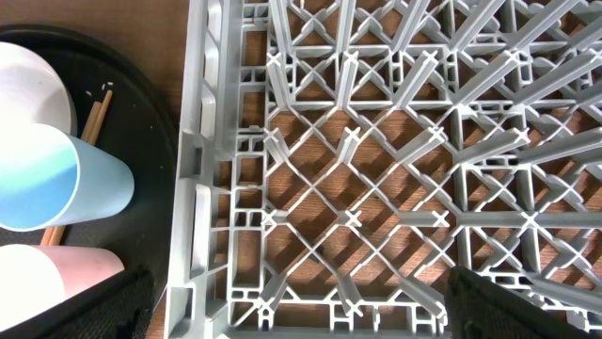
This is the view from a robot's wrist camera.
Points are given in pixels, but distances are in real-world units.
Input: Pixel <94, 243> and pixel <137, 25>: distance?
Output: About 23.4 centimetres
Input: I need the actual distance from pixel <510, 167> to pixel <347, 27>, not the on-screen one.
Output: About 18.6 centimetres
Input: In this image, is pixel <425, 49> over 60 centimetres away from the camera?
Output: No
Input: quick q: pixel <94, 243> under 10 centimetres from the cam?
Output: No
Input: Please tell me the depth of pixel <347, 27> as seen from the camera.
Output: About 25.4 centimetres
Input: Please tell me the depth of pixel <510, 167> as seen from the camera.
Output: About 26.6 centimetres
